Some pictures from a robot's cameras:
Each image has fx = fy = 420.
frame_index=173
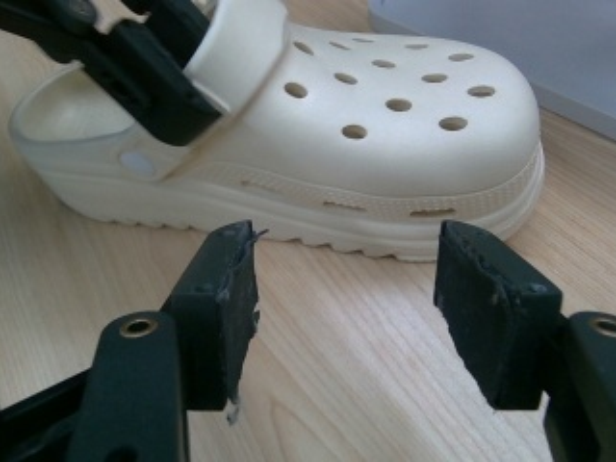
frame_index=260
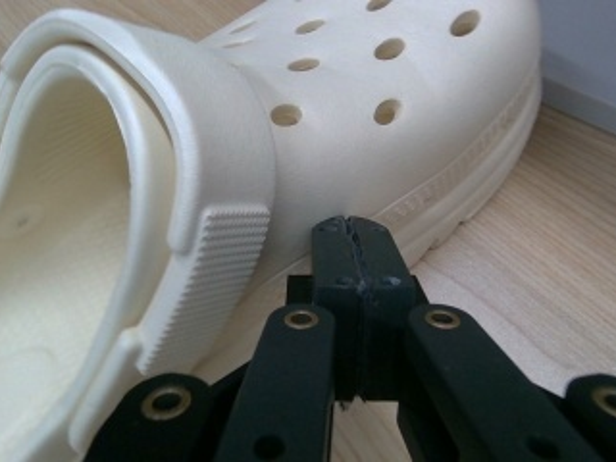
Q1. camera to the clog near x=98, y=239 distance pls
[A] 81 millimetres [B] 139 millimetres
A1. [B]

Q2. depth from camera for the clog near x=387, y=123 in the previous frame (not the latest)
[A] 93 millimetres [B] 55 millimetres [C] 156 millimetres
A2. [C]

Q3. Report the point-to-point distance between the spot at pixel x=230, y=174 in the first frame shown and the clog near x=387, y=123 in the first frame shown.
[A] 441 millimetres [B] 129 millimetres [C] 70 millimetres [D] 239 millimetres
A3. [C]

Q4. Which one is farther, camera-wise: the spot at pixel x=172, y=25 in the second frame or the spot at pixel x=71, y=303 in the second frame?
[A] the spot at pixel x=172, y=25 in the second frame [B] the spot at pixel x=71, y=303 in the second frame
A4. [A]

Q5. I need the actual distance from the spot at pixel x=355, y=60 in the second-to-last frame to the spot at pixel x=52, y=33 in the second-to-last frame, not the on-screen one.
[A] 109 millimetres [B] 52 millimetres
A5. [A]

